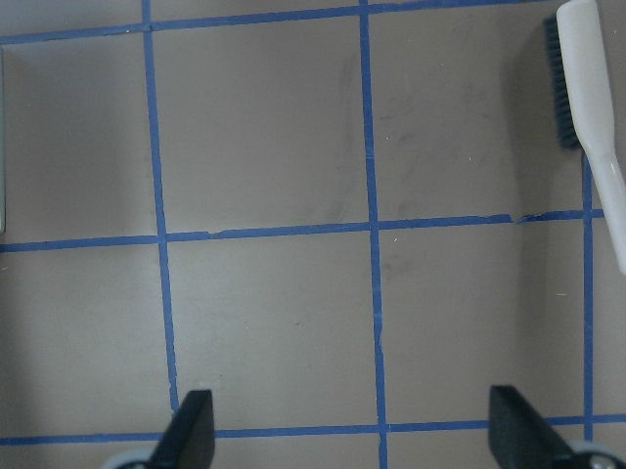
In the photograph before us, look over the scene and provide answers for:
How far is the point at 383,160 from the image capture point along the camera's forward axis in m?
0.51

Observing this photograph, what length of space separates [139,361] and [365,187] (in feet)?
1.11

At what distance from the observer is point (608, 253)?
51.1cm

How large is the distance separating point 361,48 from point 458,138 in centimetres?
14.8

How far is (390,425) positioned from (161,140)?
0.43 meters

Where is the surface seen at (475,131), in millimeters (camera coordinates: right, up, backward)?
(176, 112, -506)

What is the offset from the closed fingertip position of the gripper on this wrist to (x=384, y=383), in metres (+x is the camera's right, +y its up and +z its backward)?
(0.067, -0.119, -0.373)

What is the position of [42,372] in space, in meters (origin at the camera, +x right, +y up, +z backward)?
(-0.336, -0.172, -0.547)

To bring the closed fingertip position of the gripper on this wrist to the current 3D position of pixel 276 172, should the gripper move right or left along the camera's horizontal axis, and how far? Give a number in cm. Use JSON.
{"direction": "left", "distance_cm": 6.0}

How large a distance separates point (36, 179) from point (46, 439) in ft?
1.05

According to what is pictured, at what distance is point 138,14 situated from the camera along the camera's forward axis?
0.51 meters

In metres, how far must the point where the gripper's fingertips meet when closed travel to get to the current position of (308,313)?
0.37

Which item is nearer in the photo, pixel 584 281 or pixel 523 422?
pixel 523 422

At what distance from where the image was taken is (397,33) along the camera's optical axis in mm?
500

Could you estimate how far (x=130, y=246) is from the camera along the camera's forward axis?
530mm

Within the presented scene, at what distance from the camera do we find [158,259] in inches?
20.86

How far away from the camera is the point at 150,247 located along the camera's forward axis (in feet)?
1.74

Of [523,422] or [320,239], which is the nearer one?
[523,422]

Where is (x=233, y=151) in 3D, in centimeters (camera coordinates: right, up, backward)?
(-9.8, 9.1, -51.7)

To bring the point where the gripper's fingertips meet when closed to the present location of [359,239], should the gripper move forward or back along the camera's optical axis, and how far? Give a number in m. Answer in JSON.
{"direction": "forward", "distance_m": 0.361}

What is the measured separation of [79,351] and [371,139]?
428 mm

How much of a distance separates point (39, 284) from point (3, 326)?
0.07 metres

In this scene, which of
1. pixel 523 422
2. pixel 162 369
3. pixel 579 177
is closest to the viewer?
pixel 523 422

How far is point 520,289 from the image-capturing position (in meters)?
0.52

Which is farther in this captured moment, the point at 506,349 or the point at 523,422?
the point at 506,349

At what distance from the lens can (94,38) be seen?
20.16 inches

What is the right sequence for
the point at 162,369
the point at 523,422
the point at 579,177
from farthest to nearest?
the point at 162,369, the point at 579,177, the point at 523,422
